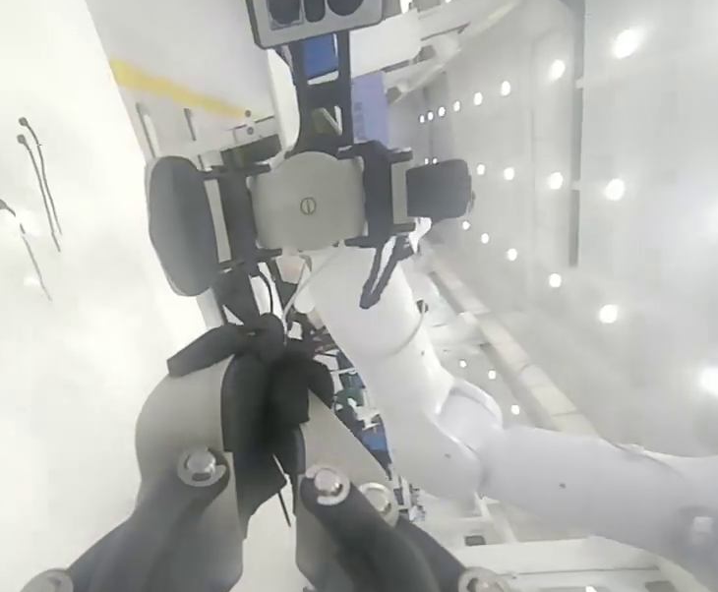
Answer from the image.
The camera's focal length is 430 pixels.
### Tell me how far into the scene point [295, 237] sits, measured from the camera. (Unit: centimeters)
approx. 23.7 centimeters

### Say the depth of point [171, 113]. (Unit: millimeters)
approx. 2560 millimeters

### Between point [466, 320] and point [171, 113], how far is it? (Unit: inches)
approx. 209.8 inches

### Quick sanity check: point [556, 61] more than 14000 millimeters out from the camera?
no

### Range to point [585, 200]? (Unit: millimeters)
approx. 6139 millimeters

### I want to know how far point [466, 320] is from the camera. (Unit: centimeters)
approx. 697.1 centimeters

